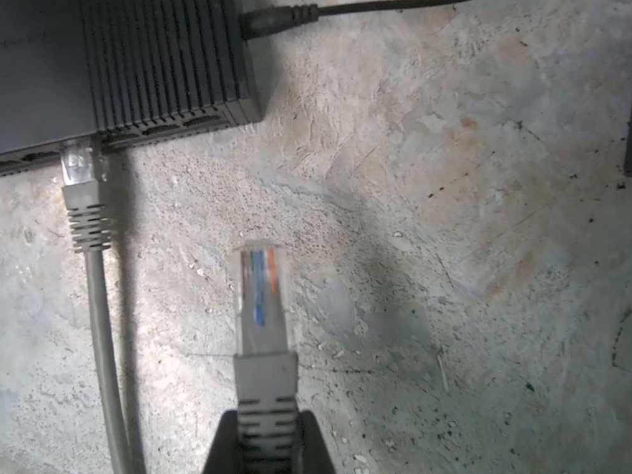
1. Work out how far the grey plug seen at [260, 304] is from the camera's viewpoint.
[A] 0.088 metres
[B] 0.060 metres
A
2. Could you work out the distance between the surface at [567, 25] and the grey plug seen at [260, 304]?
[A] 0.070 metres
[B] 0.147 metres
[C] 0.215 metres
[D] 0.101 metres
B
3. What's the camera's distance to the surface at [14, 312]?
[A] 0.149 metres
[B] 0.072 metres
A
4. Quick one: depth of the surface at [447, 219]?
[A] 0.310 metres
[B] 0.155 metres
B
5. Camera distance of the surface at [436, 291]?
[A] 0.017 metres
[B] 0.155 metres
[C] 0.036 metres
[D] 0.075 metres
B
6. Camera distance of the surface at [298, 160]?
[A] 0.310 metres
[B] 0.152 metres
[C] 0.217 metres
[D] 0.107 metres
B
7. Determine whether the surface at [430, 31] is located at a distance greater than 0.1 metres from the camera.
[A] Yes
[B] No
A
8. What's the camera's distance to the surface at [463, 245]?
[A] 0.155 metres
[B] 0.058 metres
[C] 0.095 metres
A
